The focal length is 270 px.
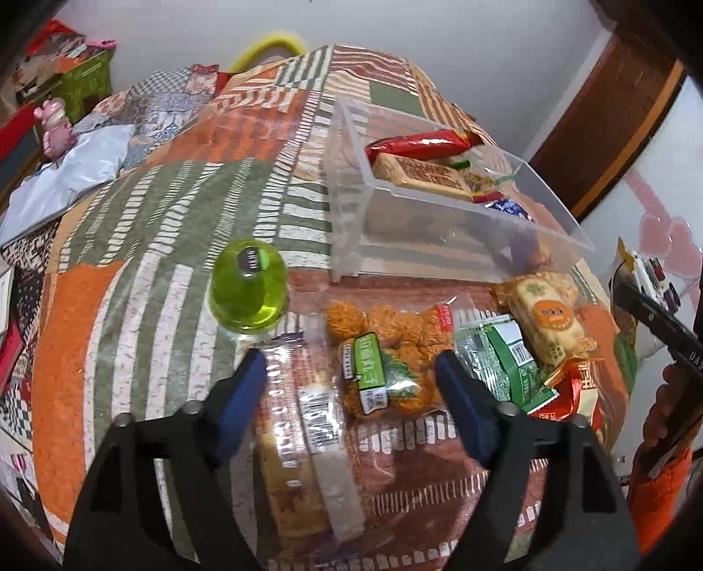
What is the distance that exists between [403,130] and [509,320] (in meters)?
0.205

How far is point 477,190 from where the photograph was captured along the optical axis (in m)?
0.247

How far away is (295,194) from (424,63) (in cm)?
162.8

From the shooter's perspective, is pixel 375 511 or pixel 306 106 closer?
pixel 375 511

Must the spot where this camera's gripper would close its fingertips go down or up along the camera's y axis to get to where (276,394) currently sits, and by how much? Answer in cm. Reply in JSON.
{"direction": "down", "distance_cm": 2.2}

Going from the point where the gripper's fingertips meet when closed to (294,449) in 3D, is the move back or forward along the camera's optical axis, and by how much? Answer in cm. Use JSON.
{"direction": "back", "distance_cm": 1.9}

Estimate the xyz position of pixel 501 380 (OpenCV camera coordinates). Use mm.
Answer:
(85, 56, 131)

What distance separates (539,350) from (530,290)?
48mm

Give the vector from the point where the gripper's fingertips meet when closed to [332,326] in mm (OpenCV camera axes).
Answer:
(-10, -12, 14)

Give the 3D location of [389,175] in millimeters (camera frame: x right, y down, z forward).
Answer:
(25, -73, 171)

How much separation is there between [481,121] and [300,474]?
219.8 centimetres

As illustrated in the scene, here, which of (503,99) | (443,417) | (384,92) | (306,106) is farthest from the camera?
(503,99)

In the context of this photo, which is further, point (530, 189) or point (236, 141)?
point (530, 189)

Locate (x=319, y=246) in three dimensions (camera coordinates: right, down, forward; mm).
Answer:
(-24, -27, 193)

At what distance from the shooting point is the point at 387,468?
113mm

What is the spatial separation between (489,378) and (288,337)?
0.384 feet

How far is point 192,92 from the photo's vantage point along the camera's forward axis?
0.576 m

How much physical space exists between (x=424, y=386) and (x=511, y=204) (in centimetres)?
21.4

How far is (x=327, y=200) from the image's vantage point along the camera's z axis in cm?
22.6

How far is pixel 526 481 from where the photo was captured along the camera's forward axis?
4.0 centimetres

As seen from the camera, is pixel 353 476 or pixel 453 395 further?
pixel 353 476

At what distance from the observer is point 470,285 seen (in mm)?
203

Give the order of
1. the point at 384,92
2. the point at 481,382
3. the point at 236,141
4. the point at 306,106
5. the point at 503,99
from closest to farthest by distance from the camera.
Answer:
1. the point at 481,382
2. the point at 236,141
3. the point at 306,106
4. the point at 384,92
5. the point at 503,99

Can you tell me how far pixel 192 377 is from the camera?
116 millimetres

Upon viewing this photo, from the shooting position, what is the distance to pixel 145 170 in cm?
19.5

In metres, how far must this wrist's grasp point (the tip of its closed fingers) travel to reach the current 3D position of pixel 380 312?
0.028

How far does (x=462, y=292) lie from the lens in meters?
0.195
